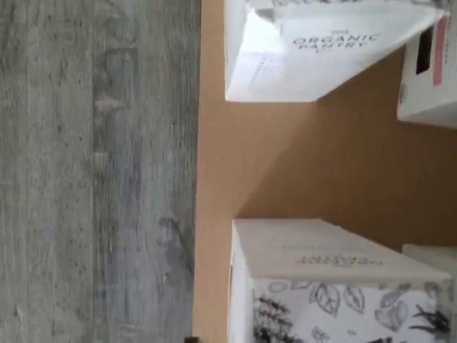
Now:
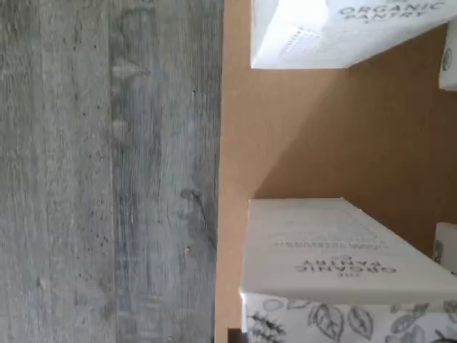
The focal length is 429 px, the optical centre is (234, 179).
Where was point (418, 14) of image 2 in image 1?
[360, 44]
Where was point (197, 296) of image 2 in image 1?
[175, 324]
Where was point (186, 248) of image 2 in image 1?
[164, 275]
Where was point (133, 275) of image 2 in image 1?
[111, 303]
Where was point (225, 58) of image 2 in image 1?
[201, 91]
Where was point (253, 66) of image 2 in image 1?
[227, 99]
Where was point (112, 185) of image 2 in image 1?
[92, 213]
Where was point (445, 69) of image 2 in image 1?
[401, 102]
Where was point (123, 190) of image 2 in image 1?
[103, 218]
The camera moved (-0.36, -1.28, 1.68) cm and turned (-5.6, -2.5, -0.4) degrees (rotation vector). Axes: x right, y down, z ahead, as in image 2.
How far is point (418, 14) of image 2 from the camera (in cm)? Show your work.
Same point in image 1: (360, 44)
Lens distortion: small
Corrected for the turn = (360, 44) rotated by (5.6, 2.5, 0.4) degrees = (387, -5)
Parallax in x = 387 − 418 = -31 px
Pixels from centre = 387 − 234 = 153 px
Depth = (focal length × move right − pixels from centre × move ahead) / parallax = (429 × (-0.36) − 153 × 1.68) / (-31) = (-154.44 − 257.04) / (-31) = -411.48 / (-31) = 13.3 cm
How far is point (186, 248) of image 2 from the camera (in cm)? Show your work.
Same point in image 1: (164, 275)
Lens distortion: small
Corrected for the turn = (164, 275) rotated by (5.6, 2.5, 0.4) degrees = (184, 231)
Parallax in y = 231 − 248 = -17 px
Pixels from centre = 231 − 179 = 52 px
Depth = (focal length × move down − pixels from centre × move ahead) / parallax = (429 × (-1.28) − 52 × 1.68) / (-17) = (-549.12 − 87.36) / (-17) = -636.48 / (-17) = 37.4 cm
